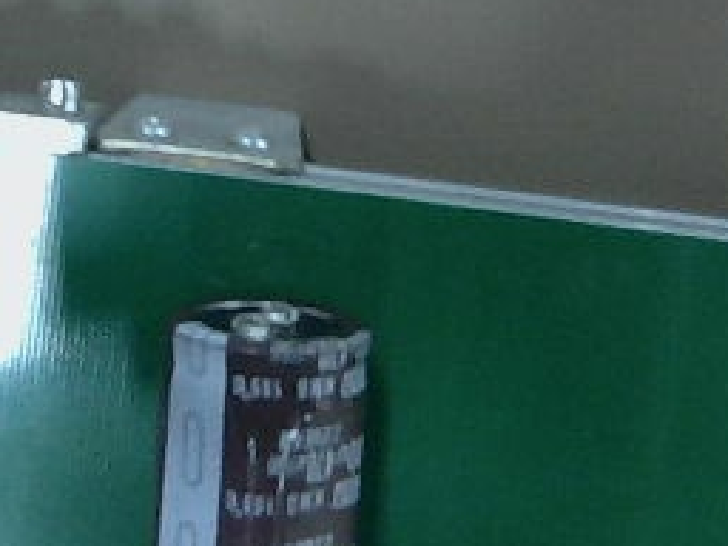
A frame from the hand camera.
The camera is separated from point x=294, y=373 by 0.205 m.
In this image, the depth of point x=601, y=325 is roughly 0.216 m.
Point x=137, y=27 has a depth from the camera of 0.267 m.
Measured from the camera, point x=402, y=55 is 0.271 m away.
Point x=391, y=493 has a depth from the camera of 0.219 m.
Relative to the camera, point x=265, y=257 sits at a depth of 0.210 m.
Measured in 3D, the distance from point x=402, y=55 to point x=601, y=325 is 0.082 m.
